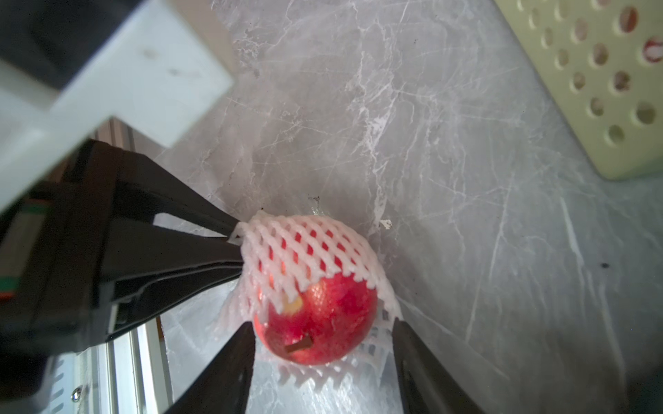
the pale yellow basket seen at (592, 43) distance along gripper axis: 2 in
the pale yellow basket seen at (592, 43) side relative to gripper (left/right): Right
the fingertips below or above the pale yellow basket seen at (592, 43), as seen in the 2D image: Below
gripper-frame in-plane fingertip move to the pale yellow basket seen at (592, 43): Right by 4 in; up by 4 in
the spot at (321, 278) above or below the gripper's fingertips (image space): Above
